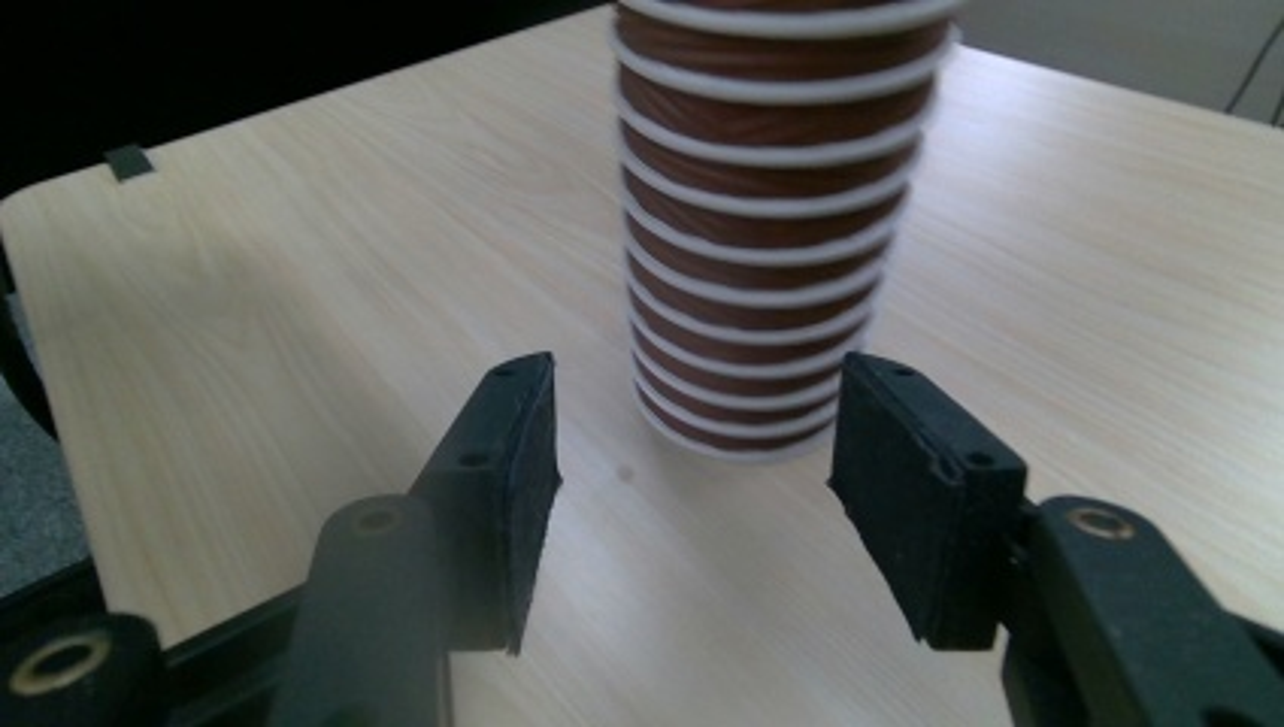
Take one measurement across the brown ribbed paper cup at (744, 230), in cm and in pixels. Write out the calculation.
Actual size ≈ 7.8 cm
Opposite edges: (622, 230), (894, 230)
Apparent size = 894 - 622 = 272 px
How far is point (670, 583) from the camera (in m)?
0.20
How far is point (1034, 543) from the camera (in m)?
0.07
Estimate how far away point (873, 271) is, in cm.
19.1
